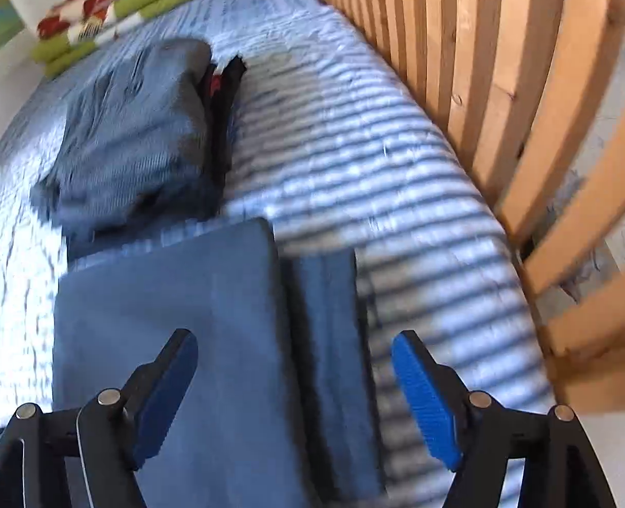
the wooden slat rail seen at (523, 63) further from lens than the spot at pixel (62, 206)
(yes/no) No
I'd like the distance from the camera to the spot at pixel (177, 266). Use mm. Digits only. 201
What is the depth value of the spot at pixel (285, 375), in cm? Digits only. 16
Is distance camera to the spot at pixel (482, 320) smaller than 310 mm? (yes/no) Yes
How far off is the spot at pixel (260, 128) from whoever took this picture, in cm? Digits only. 28
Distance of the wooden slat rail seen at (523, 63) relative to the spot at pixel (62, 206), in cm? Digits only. 37
